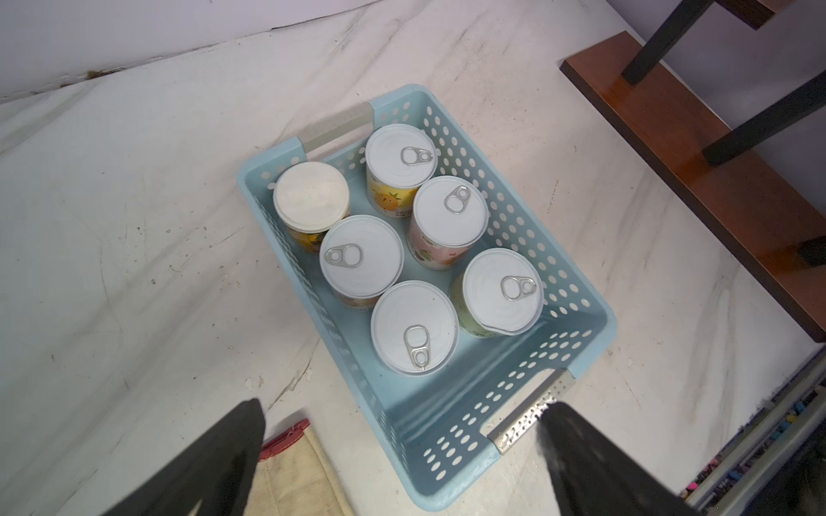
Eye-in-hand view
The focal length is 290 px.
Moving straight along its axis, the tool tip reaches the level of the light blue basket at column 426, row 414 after 4.8in.
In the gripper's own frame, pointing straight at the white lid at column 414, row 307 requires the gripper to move down.
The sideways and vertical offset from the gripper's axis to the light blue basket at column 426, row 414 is 0.8in to the right and 6.6in down.
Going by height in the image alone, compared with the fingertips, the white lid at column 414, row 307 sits higher.
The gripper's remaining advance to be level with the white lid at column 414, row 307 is 5.6in.
